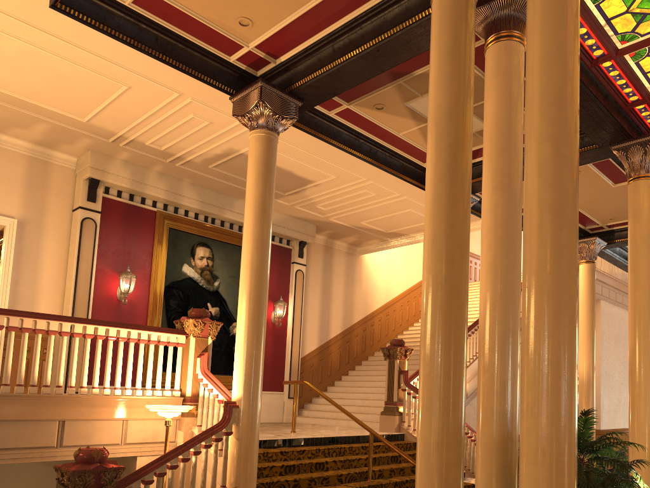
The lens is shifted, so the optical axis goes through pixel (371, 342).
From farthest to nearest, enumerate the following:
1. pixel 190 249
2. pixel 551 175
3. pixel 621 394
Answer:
pixel 621 394, pixel 190 249, pixel 551 175

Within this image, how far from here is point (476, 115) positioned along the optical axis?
785cm

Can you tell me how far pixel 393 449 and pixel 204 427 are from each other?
104 inches

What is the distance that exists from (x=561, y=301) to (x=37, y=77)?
7701 millimetres

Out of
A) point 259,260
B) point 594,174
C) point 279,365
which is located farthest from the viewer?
point 279,365

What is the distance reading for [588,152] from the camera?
8242 millimetres

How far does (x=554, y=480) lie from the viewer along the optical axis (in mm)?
3326

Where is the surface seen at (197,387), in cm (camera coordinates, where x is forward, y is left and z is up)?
(738, 227, -61)

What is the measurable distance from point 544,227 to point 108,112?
7.52 m

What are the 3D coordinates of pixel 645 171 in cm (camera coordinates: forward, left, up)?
(775, -385, 240)

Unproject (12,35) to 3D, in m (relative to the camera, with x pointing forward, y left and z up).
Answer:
(6.55, 4.28, 3.63)

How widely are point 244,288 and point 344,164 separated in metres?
4.32

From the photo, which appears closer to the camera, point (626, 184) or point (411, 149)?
point (411, 149)

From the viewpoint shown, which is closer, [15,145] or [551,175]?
[551,175]

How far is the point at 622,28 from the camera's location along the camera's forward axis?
5.93 metres

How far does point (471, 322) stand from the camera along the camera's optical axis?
50.8 feet

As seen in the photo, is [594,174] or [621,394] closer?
[594,174]

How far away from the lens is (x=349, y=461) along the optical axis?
837cm

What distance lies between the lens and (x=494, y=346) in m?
4.60

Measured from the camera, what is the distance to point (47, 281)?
31.5 ft

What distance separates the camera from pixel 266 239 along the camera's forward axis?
671 cm

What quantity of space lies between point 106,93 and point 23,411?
464 centimetres

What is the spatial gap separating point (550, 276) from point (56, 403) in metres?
5.44
